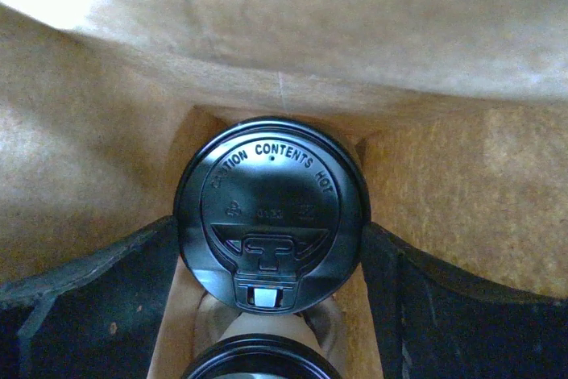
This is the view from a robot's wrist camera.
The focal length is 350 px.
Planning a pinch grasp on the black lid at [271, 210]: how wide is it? 7.6 cm
